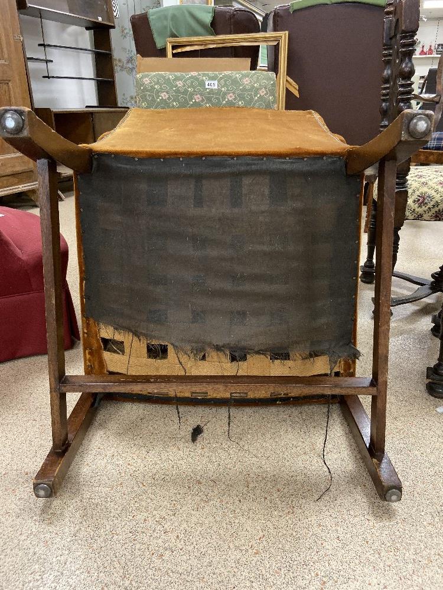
dist the wooden cabinet at column 82, row 121 to the tan velvet upholstery at column 220, row 134 (m) ... 2.07
the tan velvet upholstery z distance from camera (m) ... 1.22
distant one of the loose thread at column 324, row 449, the wooden cabinet at column 82, row 121 ... wooden cabinet
